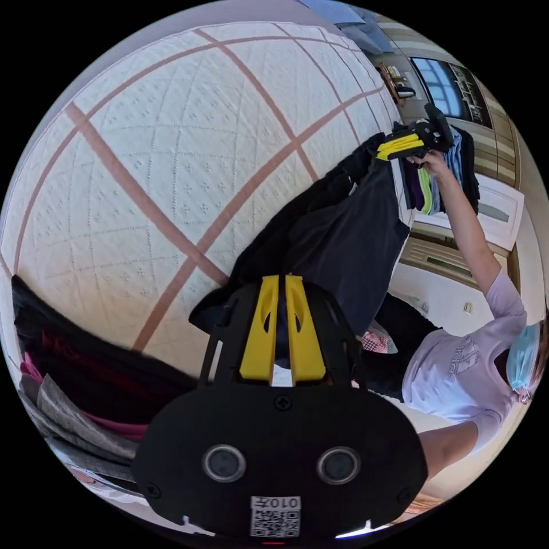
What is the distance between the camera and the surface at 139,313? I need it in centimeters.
The depth is 10.4 centimeters.
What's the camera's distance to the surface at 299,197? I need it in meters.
Close to 0.163 meters.
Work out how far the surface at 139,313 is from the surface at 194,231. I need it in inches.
Around 3.3 inches, point to point.
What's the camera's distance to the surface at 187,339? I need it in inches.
Estimated at 5.4 inches.
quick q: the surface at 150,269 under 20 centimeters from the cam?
yes
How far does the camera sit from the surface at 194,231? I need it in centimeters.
11.5 centimeters from the camera.
